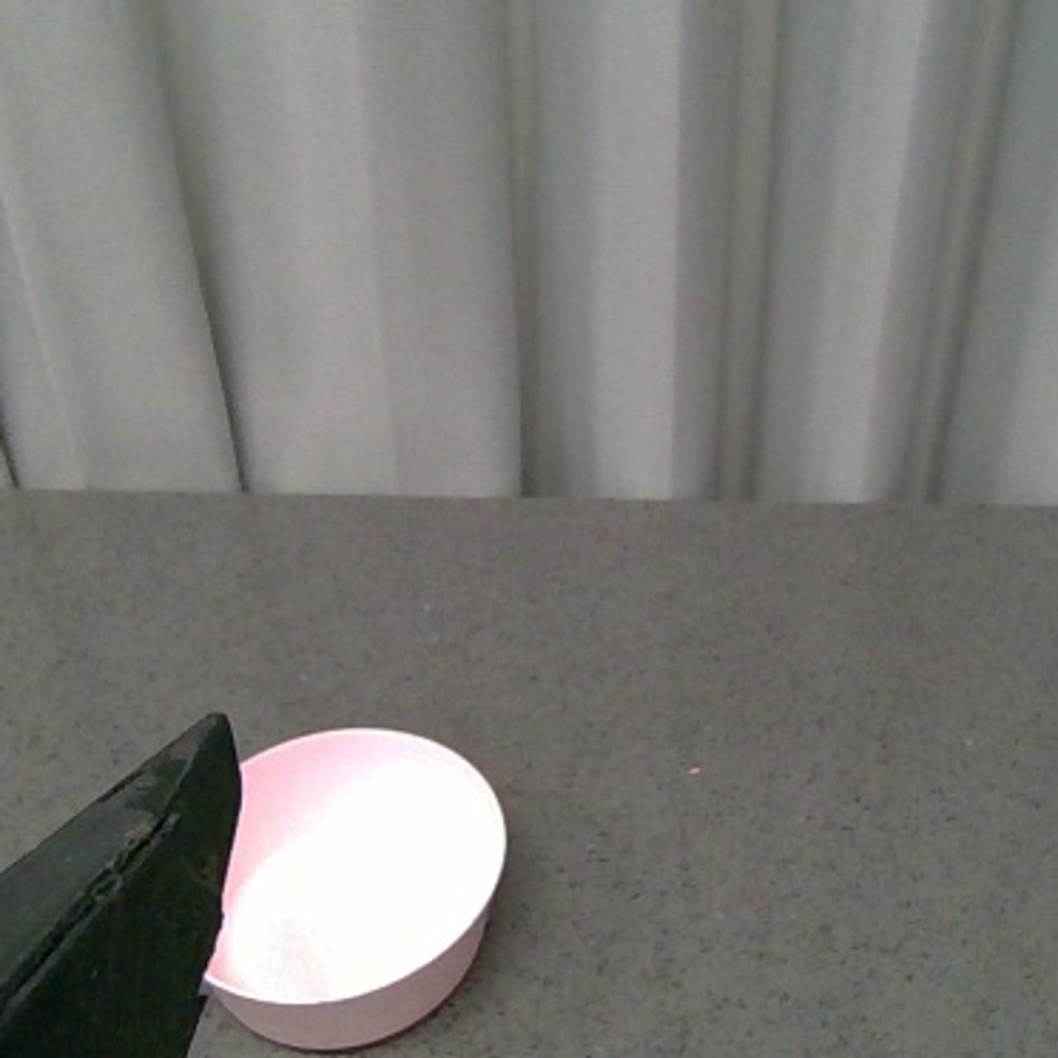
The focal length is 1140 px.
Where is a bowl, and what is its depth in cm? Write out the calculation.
Location: (359, 888)
Edges: (330, 1049), (389, 730)
Size in pixels = √((389 − 330)² + (1049 − 730)²) = 324 px
Actual size ≈ 12.0 cm
Depth = focal length × actual size ÷ size in pixels = 1140 × 12.0 ÷ 324 = 42.2 cm
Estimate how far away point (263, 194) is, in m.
0.612
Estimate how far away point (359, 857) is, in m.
0.456
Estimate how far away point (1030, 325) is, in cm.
66.4
